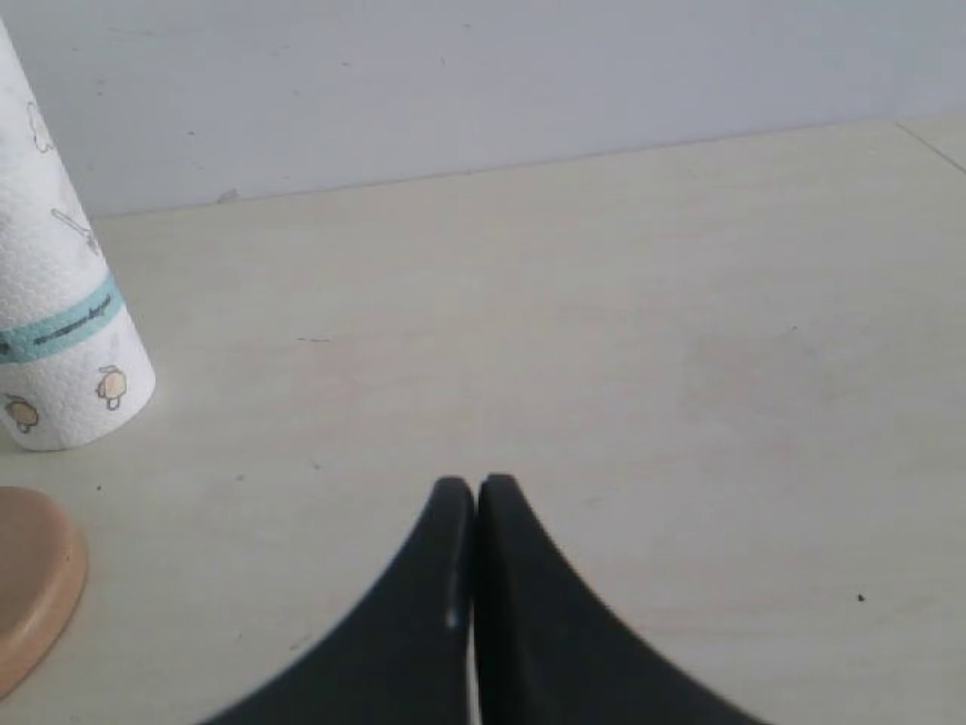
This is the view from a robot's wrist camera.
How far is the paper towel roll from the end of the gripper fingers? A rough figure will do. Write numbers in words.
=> Thirty-five centimetres
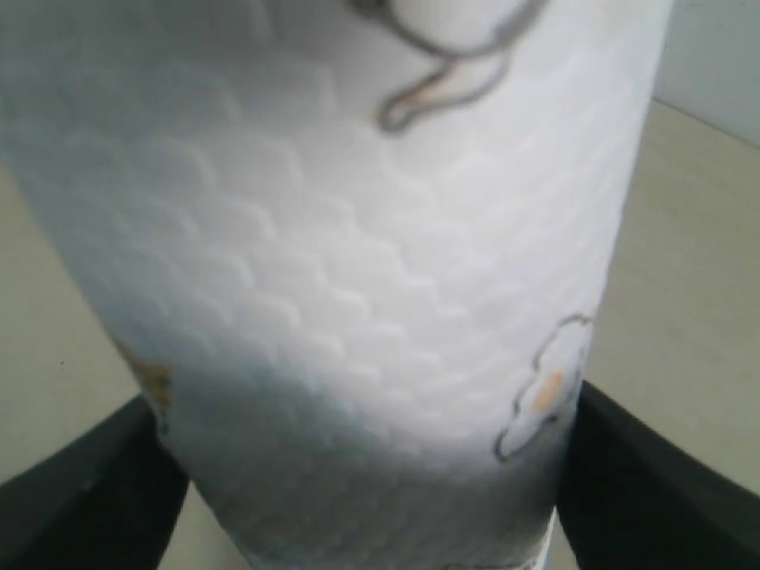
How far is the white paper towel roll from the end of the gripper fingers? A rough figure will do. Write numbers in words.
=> Eight centimetres
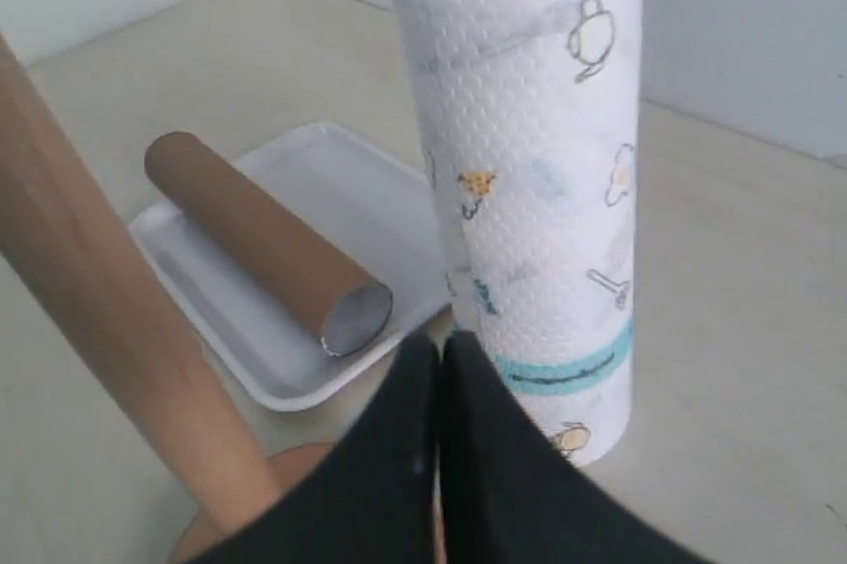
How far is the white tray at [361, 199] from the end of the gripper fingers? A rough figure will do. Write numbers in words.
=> Forty-two centimetres
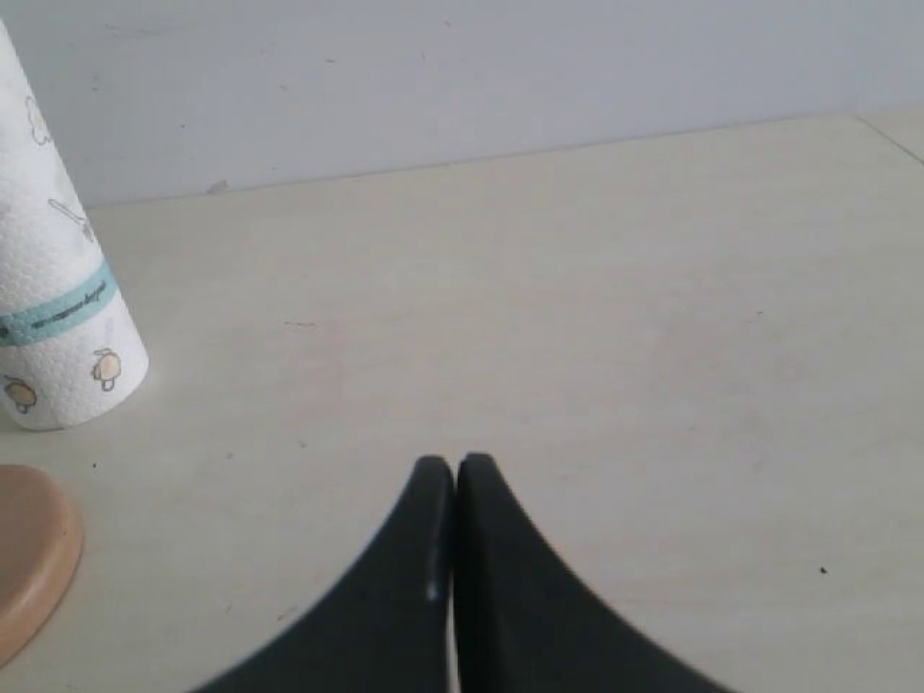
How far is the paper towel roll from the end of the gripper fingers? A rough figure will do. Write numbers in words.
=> Thirty-five centimetres
